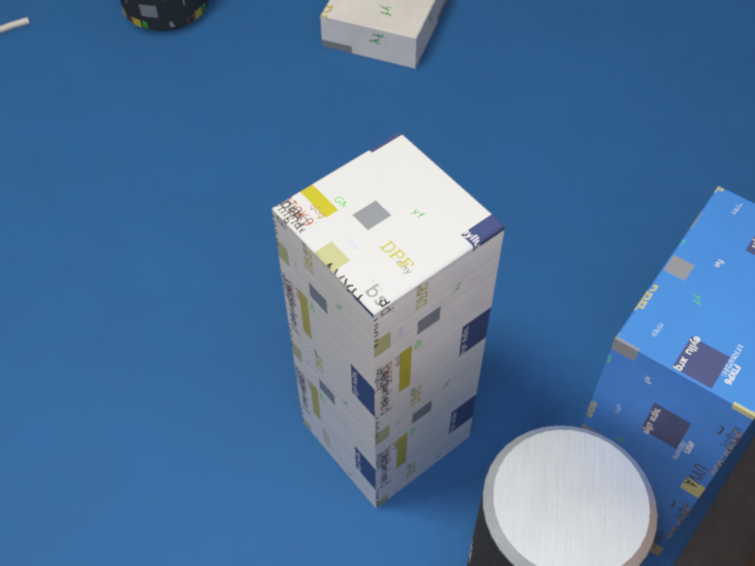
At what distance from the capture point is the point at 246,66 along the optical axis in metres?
0.722

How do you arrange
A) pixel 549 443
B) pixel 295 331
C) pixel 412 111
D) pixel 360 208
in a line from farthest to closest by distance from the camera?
pixel 412 111
pixel 295 331
pixel 549 443
pixel 360 208

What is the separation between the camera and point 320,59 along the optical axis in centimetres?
72.6

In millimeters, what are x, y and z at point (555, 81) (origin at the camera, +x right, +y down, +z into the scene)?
(131, -148, 712)

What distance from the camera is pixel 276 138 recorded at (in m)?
0.680

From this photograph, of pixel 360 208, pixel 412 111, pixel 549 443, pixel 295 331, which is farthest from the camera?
pixel 412 111

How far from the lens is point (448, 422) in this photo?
50.6 cm

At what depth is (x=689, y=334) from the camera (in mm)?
394

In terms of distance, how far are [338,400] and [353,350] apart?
67 millimetres

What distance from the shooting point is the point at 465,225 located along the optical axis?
1.273 feet

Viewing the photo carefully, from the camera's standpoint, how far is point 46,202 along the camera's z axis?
0.647 m

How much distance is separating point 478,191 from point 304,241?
0.287 m

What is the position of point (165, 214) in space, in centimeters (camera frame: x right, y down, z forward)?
(-14.0, -4.5, 64.1)

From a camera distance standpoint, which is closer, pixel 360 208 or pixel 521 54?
pixel 360 208

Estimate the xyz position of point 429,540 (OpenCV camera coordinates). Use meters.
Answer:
(0.028, 0.137, 0.514)

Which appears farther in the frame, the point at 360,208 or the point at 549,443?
the point at 549,443

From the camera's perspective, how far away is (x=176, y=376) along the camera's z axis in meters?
0.571

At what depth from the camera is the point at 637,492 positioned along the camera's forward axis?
412 mm

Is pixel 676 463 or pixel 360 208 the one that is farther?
pixel 676 463

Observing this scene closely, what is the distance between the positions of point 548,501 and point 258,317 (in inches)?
9.68

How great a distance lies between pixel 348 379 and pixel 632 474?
5.14 inches

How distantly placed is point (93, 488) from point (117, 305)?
12.1 cm

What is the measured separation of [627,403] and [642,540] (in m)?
0.058
